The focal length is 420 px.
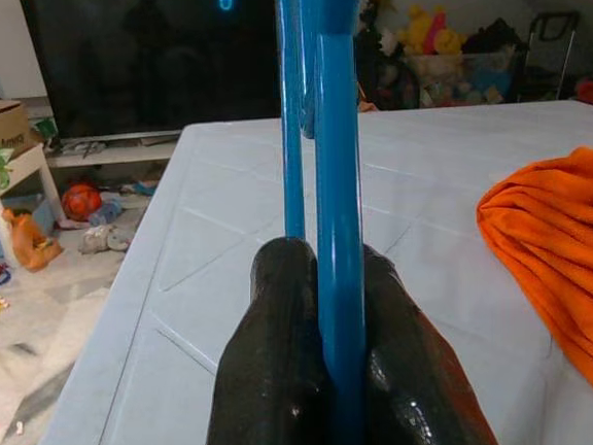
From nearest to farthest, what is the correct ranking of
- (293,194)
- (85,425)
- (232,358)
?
(232,358), (293,194), (85,425)

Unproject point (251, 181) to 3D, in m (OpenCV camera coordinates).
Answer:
(-0.048, -0.044, 0.455)

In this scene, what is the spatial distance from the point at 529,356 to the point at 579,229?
0.08 m

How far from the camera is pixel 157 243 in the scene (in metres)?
0.33

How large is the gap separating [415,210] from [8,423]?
3.764 feet

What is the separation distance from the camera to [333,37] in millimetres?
67

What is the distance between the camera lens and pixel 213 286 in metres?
0.27

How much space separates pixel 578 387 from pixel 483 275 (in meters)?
0.09

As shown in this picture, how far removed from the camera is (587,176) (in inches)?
9.68

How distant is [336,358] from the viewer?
61mm

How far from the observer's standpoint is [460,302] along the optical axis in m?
0.25

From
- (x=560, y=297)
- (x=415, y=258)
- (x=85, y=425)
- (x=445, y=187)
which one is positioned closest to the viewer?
(x=85, y=425)

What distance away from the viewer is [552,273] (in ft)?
0.82

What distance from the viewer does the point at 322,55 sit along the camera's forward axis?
68 millimetres

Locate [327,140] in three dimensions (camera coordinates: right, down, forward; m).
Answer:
(0.005, -0.013, 0.066)

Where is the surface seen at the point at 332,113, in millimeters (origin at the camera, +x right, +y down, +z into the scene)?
(6, -17, 67)

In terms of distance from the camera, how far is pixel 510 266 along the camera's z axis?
281 mm

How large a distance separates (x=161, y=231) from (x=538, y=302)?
27.5cm

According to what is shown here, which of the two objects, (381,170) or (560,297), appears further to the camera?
(381,170)

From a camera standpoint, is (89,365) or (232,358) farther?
(89,365)

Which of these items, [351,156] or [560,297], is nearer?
[351,156]

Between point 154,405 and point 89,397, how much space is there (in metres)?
0.03

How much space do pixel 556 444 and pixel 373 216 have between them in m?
0.22
